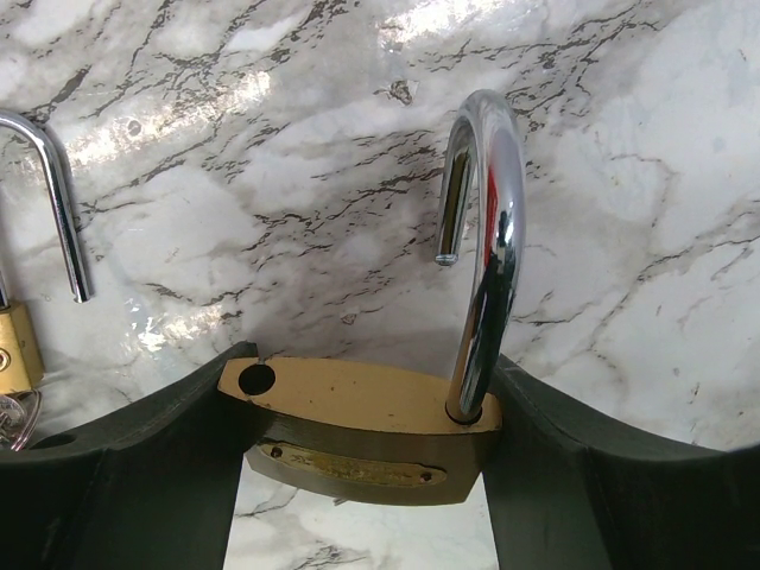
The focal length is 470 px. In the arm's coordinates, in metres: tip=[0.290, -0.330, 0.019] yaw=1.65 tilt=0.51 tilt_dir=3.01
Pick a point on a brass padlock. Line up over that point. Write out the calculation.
Brass padlock: at (347, 430)
Where the gripper would land: (363, 349)
Error right in the image ~ -0.007 m
Error up in the image ~ 0.006 m (measured in the arm's xy plane; from this camera angle, the point appears below the landing spot)
Image right, in the arm's axes = (cos(yaw), sin(yaw)) = (cos(1.65), sin(1.65)) = (-0.079, 0.997)
Image up, in the arm's axes = (-sin(yaw), cos(yaw)) = (-0.997, -0.079)
Move = error right * image right + error up * image up = -0.007 * (-0.079, 0.997) + 0.006 * (-0.997, -0.079) = (-0.005, -0.007) m
Goal = tip + move = (0.290, -0.330) + (-0.005, -0.007) = (0.285, -0.337) m
Distance to move = sqrt((-0.005)**2 + (-0.007)**2) = 0.009 m
Lined up to begin with (within 0.02 m)? 0.009 < 0.02, so yes
